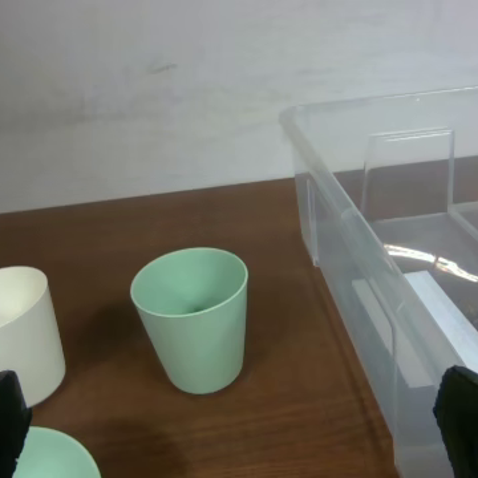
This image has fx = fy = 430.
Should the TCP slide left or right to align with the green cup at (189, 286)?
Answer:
Left.
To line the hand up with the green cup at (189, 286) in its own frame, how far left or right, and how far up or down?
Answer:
Left: 3.6 centimeters, down: 10.5 centimeters.
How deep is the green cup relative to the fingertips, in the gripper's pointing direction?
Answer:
Approx. 21.0 centimeters.
